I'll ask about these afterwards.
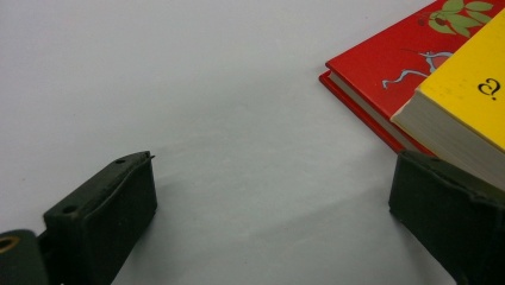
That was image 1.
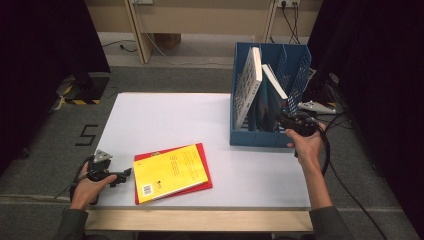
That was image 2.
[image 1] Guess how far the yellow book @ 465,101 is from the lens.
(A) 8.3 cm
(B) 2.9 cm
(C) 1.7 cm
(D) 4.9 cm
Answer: A
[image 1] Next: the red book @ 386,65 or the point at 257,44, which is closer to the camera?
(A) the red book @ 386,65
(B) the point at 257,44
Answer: A
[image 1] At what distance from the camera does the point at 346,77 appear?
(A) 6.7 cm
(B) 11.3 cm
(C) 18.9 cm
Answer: B
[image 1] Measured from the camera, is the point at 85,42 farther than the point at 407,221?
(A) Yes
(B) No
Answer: A
